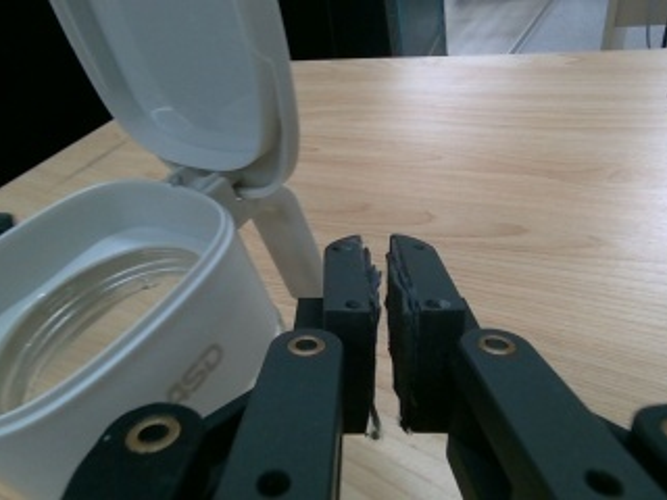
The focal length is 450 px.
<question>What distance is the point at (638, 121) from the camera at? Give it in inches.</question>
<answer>11.2 inches.</answer>
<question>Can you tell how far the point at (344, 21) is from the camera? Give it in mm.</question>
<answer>It's roughly 1283 millimeters from the lens.</answer>
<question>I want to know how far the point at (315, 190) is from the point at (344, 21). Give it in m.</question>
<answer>approx 1.151 meters</answer>
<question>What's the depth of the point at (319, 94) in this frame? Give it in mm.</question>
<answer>Its depth is about 435 millimeters.</answer>
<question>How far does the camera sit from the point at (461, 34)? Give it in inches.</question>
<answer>90.0 inches.</answer>
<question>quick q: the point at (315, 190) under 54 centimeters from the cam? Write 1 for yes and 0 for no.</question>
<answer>1</answer>
